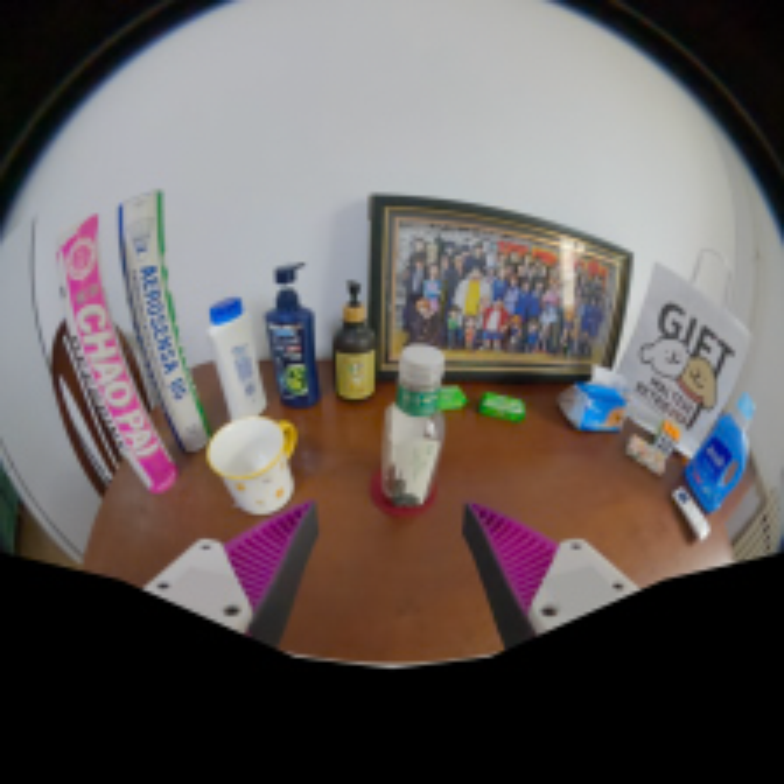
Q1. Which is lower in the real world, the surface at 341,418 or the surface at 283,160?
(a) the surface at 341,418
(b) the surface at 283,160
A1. a

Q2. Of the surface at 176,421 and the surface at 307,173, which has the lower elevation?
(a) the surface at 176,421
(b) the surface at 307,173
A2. a

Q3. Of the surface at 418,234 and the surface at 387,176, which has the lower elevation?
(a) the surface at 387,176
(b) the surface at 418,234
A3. b

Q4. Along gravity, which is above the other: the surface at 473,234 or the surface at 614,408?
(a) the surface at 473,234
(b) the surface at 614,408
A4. a

